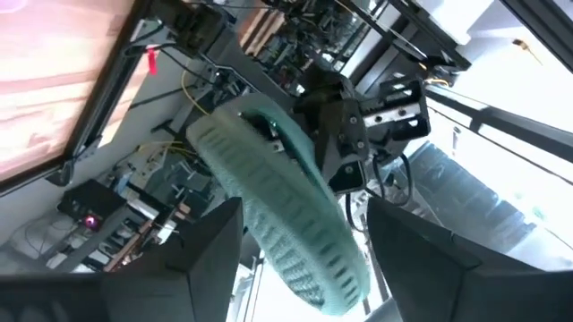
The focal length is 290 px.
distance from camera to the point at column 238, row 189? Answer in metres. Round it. roughly 0.16 metres
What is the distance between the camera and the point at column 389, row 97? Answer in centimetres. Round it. roughly 26 centimetres
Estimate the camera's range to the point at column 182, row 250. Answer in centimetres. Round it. roughly 7 centimetres
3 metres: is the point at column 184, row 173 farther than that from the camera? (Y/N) Y
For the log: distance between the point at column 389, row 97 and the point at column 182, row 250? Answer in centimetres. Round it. roughly 24 centimetres
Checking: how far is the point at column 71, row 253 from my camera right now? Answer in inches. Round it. roughly 115 inches
